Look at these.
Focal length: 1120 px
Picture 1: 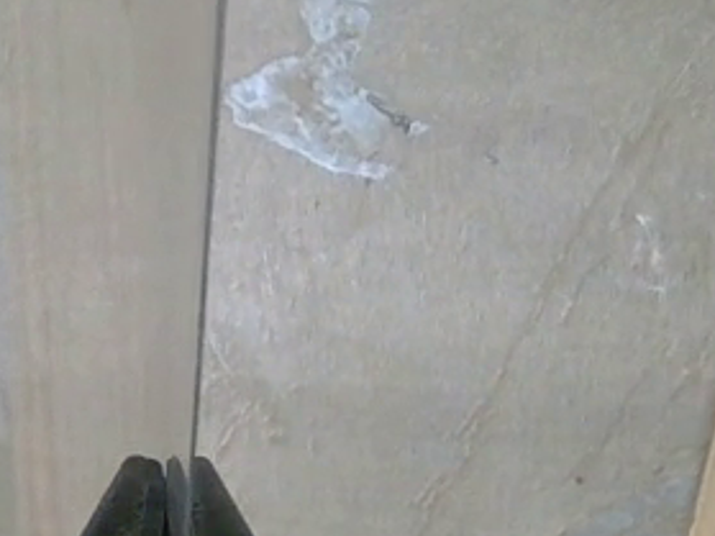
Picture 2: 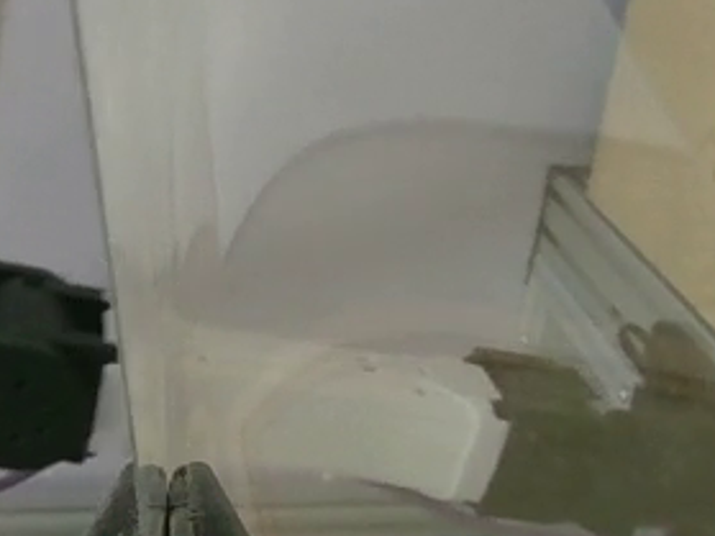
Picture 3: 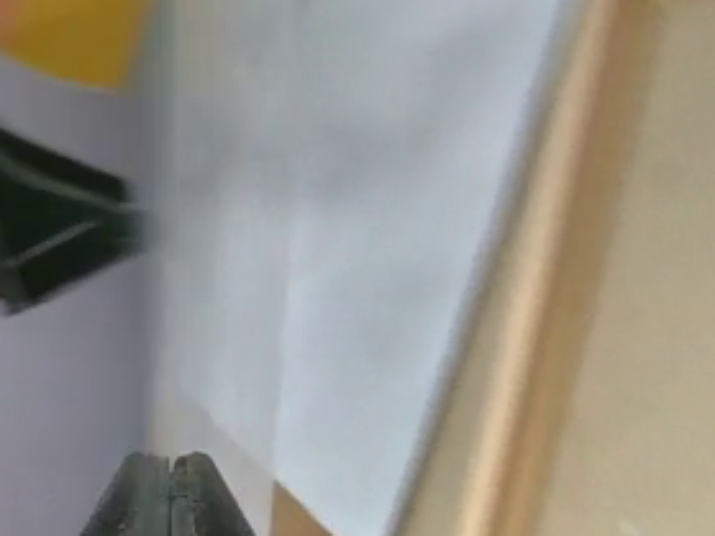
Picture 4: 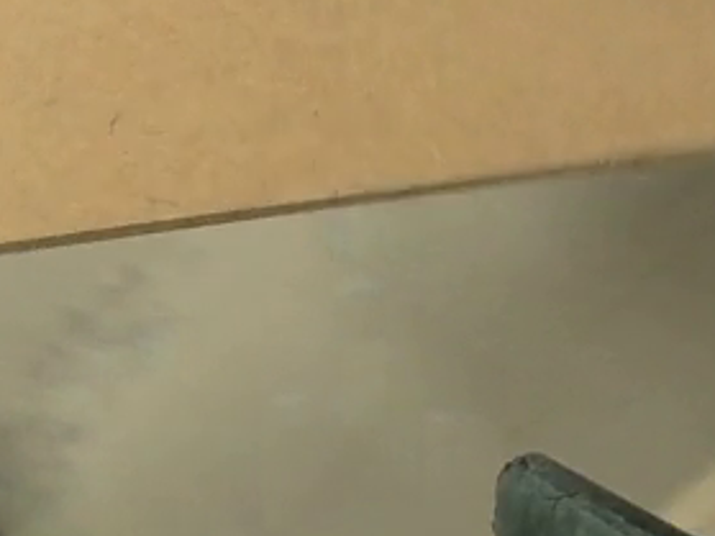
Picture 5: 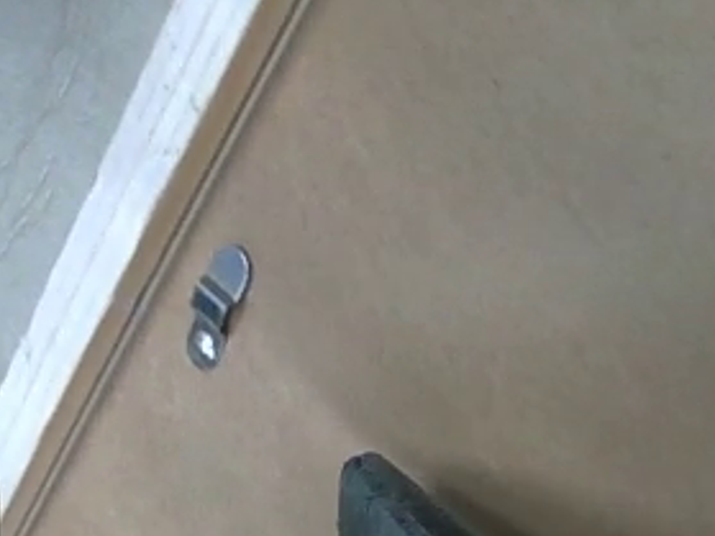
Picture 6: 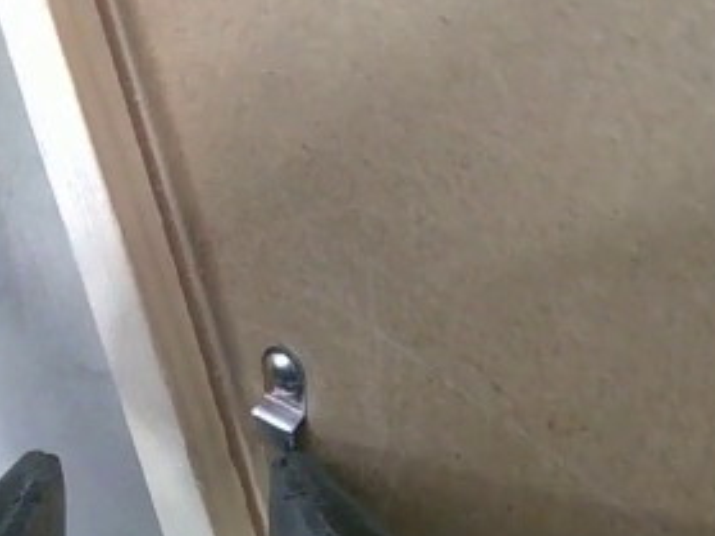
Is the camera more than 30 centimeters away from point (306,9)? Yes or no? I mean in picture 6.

no

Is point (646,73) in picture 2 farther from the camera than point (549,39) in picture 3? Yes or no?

yes

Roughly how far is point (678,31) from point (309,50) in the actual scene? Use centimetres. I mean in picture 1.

6.1

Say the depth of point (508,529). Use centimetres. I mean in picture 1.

23.0

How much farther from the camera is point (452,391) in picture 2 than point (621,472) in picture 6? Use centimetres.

44.4

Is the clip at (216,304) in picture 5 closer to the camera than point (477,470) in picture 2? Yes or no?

yes

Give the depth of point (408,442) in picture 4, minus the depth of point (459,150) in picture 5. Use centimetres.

34.7

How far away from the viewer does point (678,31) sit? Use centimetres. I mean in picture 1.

18.5

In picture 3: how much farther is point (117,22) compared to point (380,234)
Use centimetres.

9.6

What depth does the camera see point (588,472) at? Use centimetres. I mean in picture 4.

45.5

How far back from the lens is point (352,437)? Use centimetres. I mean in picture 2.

53.7

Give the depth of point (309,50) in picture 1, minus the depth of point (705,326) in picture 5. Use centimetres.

6.4

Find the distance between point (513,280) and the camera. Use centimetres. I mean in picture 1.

20.9

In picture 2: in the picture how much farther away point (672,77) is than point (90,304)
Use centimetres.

18.5

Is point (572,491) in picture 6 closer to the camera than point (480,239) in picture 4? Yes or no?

yes

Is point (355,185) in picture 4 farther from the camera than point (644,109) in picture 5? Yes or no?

yes

